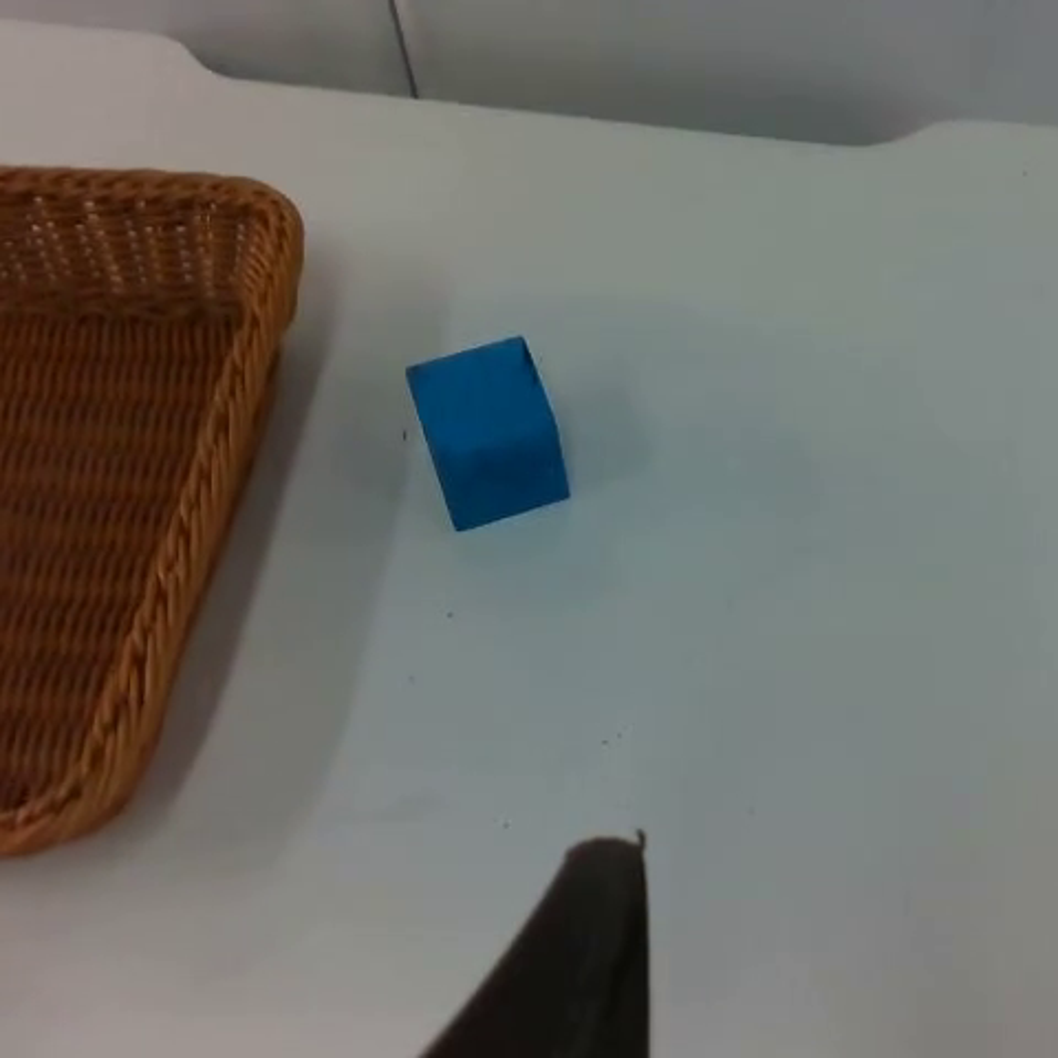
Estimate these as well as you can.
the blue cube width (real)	4.7 cm
